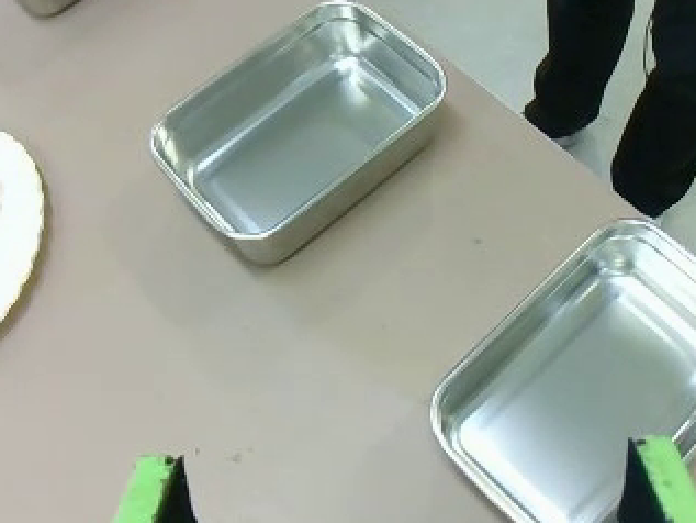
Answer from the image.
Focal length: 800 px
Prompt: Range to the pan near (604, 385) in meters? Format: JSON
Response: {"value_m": 0.467}

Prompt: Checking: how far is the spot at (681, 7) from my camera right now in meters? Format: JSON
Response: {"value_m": 0.960}

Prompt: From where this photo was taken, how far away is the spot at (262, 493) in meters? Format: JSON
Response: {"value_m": 0.463}

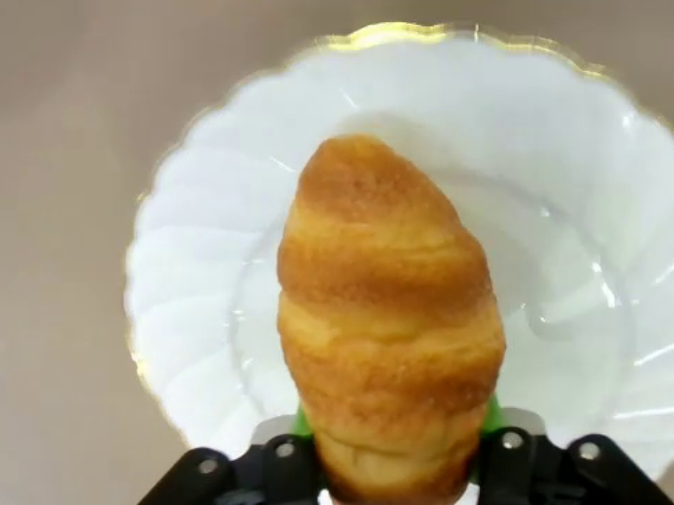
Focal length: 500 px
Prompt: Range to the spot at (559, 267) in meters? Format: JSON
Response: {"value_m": 0.137}

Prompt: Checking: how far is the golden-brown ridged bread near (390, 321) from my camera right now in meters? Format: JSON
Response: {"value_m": 0.095}

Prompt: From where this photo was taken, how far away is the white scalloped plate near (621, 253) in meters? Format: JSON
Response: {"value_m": 0.129}

